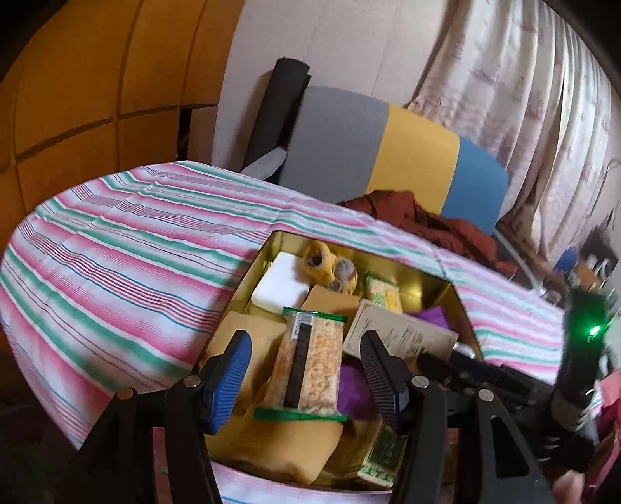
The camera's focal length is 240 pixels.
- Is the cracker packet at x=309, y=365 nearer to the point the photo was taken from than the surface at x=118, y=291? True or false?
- true
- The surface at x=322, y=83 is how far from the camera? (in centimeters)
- Maybe 94 cm.
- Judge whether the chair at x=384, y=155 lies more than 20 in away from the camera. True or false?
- true
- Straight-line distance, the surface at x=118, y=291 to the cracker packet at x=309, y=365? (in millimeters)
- Approximately 240 mm.
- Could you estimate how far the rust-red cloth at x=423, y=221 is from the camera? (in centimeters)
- Close to 66 cm.
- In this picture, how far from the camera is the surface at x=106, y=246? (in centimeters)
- Roughly 27 cm from the viewpoint.
